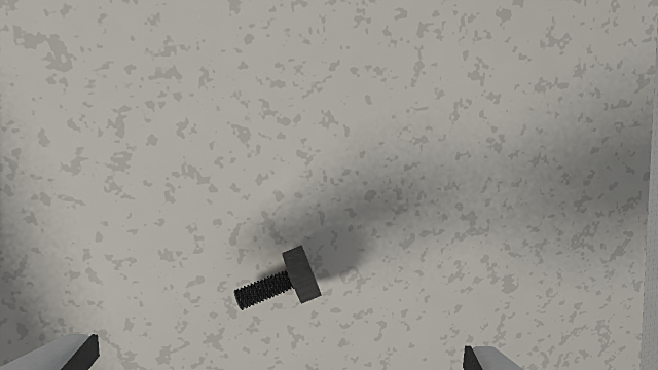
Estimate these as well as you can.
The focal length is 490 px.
Taken left-right from the claw, the point at (13, 79) is located 8.3 cm left.
Measured against the claw, the point at (444, 305) lies right.
The gripper is lined up with the point at (306, 194) once it moves 0.5 cm right and 2.9 cm up.
The approach depth from the fingertips to the bolt is about 4.0 cm.
Looking down the gripper's axis, the fingertips are behind the point at (13, 79) by 3.6 cm.
The gripper's vertical error to the bolt, expressed in its own frame, is 0.1 cm up.
In the tool frame, the up-or-down offset from the tool line to the point at (13, 79) is 7.0 cm up.
